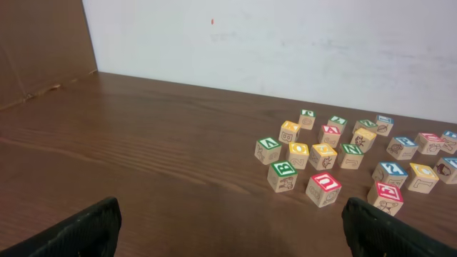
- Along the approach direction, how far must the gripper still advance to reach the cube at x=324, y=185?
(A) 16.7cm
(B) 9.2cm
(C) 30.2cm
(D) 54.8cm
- (A) 16.7cm
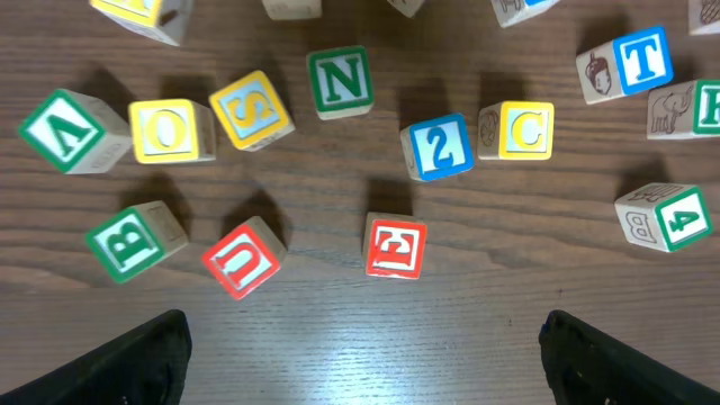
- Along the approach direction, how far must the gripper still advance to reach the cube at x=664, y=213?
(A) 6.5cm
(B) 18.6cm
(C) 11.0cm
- (C) 11.0cm
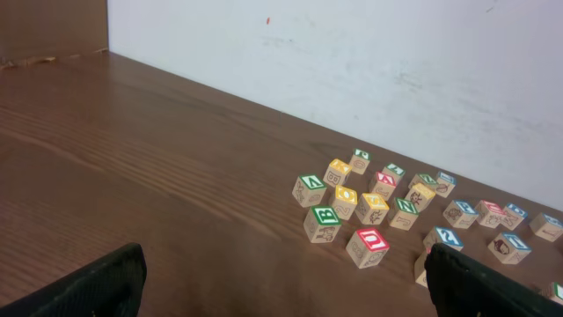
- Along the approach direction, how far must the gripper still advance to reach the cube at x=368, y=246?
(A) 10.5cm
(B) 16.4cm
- (B) 16.4cm
